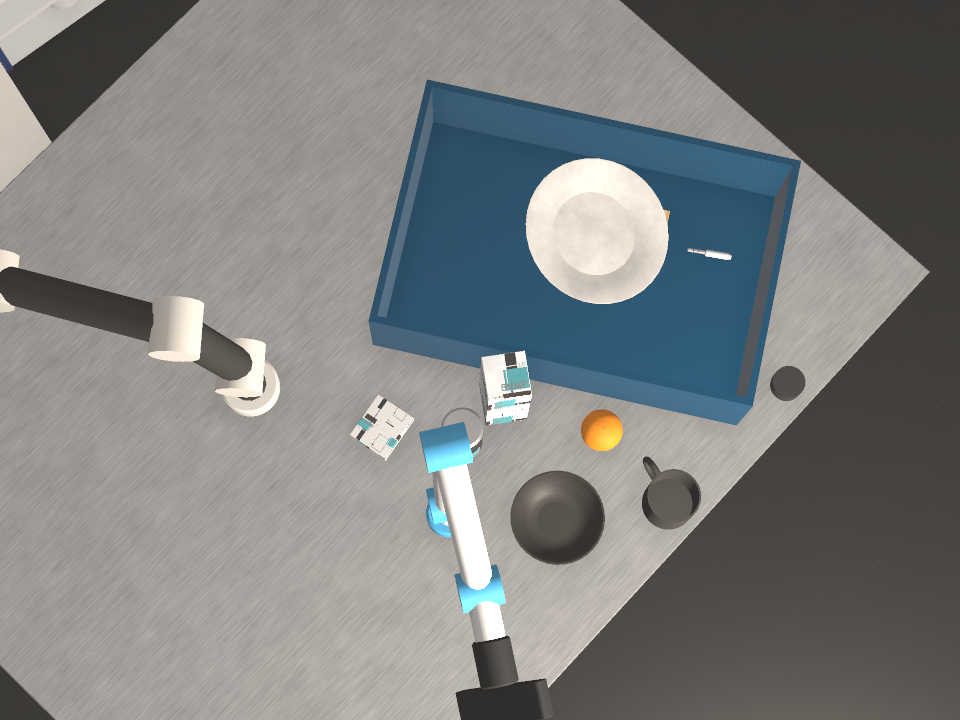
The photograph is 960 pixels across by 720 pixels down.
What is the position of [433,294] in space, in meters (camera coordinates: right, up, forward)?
(-0.076, 0.106, 3.136)

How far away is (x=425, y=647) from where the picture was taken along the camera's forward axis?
302.2 centimetres

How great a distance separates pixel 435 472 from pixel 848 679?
1.575 meters

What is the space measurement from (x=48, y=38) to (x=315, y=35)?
1.038 metres

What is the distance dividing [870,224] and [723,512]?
88.5 cm

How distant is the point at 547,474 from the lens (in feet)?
9.970

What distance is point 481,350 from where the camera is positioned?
117.27 inches

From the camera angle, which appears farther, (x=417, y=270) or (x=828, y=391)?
(x=828, y=391)

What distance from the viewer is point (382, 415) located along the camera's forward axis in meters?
3.070

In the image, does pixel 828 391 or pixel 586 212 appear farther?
pixel 828 391

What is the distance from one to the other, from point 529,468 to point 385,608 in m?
0.318

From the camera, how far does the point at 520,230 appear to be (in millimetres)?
3160

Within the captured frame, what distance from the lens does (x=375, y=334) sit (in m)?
3.038

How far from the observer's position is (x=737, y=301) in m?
3.141

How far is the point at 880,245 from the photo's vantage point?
124.71 inches

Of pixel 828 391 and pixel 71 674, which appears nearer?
pixel 71 674

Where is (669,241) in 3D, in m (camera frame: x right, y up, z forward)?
(0.310, 0.194, 3.160)
